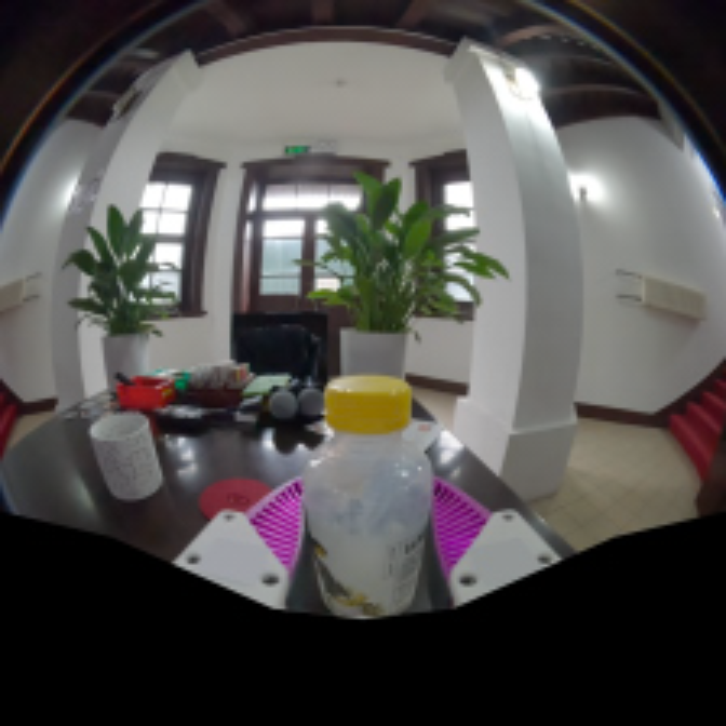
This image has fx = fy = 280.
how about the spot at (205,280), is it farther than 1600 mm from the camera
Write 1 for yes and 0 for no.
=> 1
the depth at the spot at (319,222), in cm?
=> The depth is 329.4 cm.
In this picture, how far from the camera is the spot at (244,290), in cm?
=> Its depth is about 311.4 cm.
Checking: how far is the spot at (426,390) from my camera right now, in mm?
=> Looks like 3308 mm.
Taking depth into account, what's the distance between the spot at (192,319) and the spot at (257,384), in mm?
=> Looks like 2993 mm.
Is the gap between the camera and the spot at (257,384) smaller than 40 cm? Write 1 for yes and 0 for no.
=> 0
